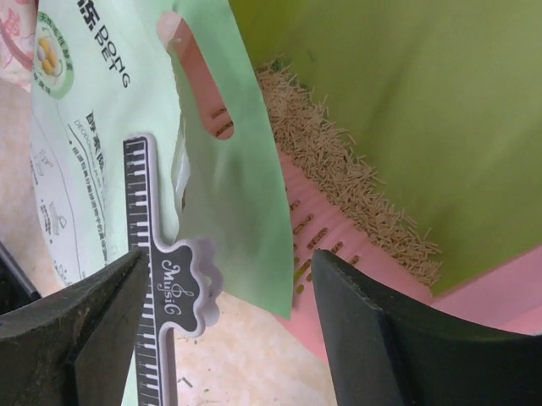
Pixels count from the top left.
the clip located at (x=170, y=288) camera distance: 17 cm
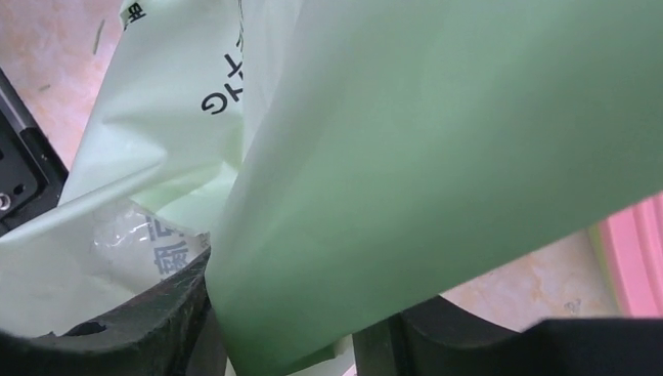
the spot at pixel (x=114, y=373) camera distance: 5 cm
